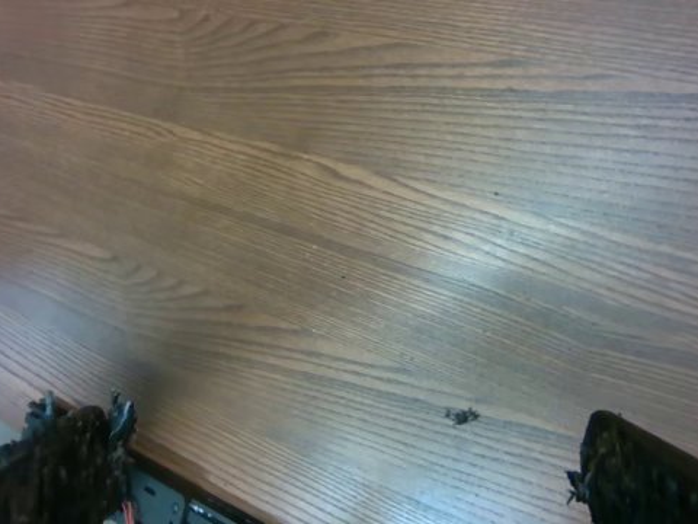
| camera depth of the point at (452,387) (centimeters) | 41.4 |
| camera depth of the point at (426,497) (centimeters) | 42.3 |
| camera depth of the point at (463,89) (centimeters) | 41.0 |
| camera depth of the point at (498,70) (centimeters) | 39.9 |
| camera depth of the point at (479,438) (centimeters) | 40.6 |
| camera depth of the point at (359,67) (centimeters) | 44.4 |
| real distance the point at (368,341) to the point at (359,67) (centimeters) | 25.7 |
